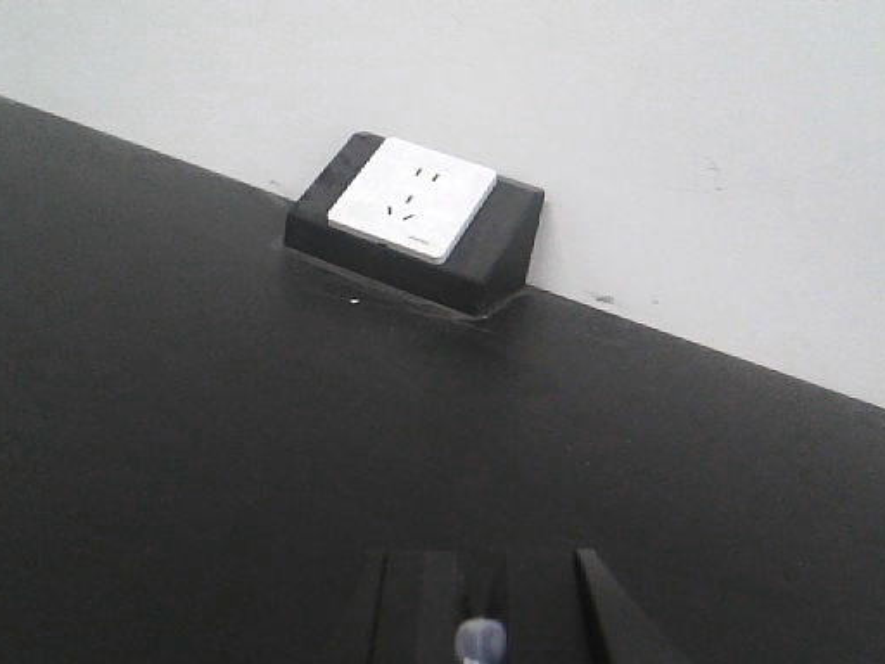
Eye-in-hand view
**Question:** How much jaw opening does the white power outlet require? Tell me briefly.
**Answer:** The breadth of the white power outlet is about 8.7 cm.

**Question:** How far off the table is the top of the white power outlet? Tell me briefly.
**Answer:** The top of the white power outlet is 6.9 cm above the table.

